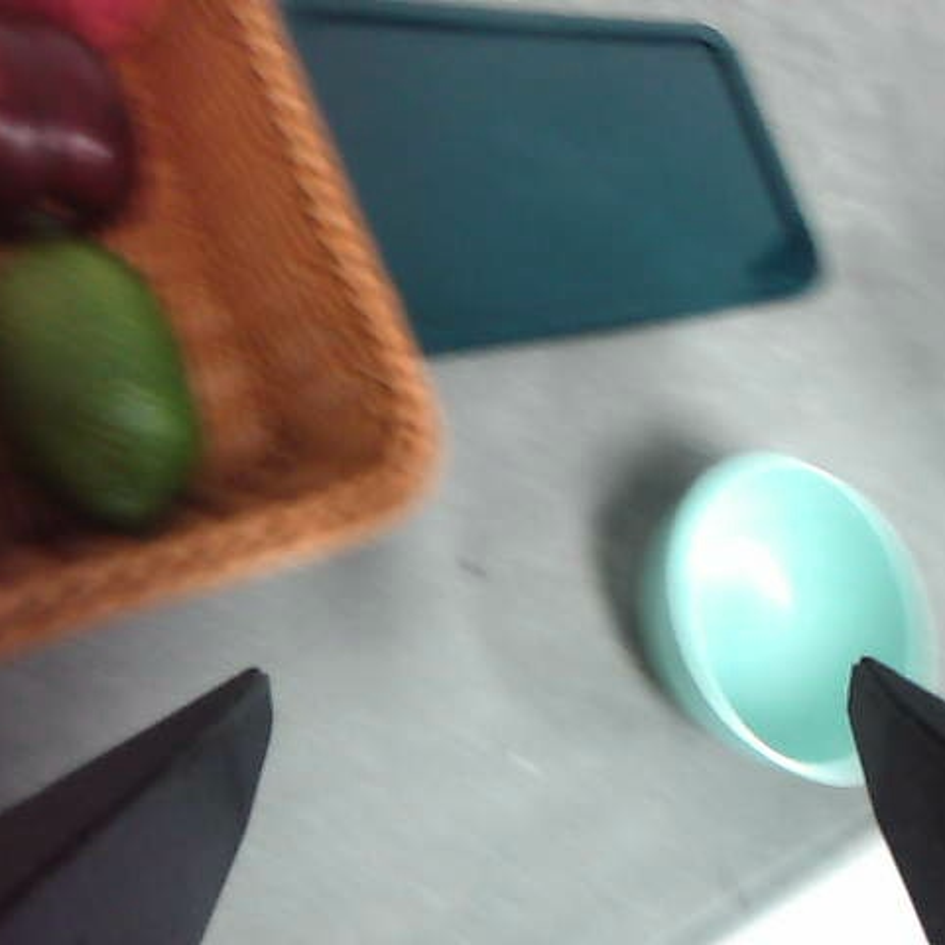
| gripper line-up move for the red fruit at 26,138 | 15 cm to the left; 7 cm up |
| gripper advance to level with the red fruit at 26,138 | 16 cm |
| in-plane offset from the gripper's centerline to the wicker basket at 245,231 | 11 cm to the left; 4 cm up |
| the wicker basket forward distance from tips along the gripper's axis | 21 cm |
